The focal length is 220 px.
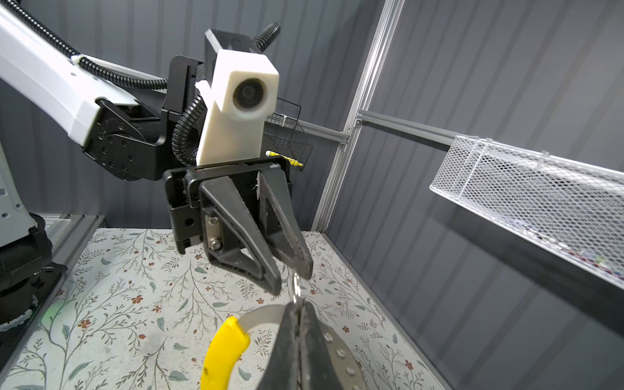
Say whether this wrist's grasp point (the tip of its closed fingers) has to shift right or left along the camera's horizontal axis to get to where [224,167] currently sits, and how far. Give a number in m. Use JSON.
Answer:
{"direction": "left", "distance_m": 0.058}

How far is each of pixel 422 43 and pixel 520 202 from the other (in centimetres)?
50.8

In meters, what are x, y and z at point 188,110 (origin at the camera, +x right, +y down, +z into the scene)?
(-0.097, -0.065, 0.191)

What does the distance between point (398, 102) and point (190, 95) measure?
649 mm

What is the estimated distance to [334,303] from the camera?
58.4 cm

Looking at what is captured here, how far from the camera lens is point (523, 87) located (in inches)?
16.78

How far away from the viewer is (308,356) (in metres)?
0.065

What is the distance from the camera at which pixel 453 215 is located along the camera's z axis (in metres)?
0.516

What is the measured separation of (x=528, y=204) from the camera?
32.6 cm

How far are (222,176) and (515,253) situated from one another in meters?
0.545

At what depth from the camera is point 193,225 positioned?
0.169 metres

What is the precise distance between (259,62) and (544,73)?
56.3cm

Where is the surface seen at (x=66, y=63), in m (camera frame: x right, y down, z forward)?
(-0.250, -0.126, 0.232)

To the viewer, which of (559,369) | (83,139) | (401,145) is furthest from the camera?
(401,145)

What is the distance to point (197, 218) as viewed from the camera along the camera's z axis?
0.551 feet

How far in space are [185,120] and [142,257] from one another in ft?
1.614

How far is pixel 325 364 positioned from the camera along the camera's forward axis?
6.2 cm

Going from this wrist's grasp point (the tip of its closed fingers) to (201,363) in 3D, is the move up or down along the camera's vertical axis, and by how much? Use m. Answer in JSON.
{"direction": "down", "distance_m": 0.227}

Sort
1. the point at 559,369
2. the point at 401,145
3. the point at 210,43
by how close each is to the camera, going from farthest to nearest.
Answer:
1. the point at 401,145
2. the point at 559,369
3. the point at 210,43

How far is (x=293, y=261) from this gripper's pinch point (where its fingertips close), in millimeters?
54

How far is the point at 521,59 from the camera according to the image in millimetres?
433

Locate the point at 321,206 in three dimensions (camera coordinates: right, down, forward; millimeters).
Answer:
(89, 65, 924)

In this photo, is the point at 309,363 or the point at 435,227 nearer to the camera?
the point at 309,363

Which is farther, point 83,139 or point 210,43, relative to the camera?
point 83,139

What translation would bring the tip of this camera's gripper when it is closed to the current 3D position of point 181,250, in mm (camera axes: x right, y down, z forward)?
(-94, -5, 80)

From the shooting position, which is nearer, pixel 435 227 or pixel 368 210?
pixel 435 227

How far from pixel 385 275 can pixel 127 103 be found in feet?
2.314
